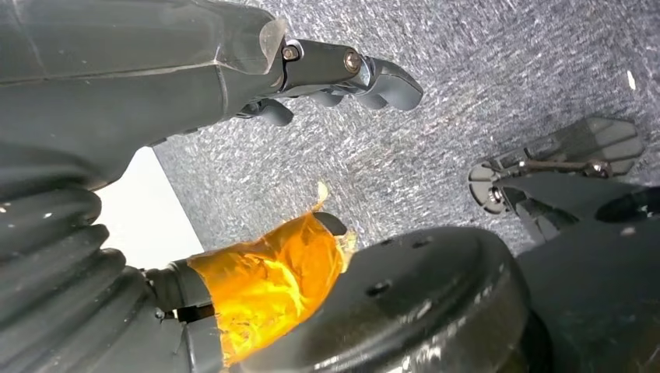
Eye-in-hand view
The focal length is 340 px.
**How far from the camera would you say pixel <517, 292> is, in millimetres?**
about 101 mm

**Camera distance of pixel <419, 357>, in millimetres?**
about 82 mm

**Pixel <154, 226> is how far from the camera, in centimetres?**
about 147.0 cm

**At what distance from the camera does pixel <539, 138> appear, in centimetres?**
about 56.3 cm

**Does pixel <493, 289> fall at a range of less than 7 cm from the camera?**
no

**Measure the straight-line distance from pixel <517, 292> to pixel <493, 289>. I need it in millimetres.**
about 12 mm

